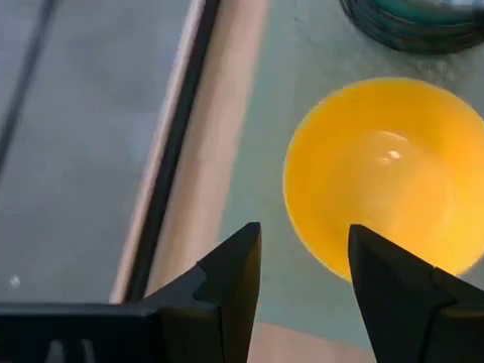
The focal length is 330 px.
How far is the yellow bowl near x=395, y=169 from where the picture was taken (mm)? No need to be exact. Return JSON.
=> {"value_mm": 215}
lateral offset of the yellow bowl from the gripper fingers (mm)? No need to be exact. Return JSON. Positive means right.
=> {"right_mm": 65}
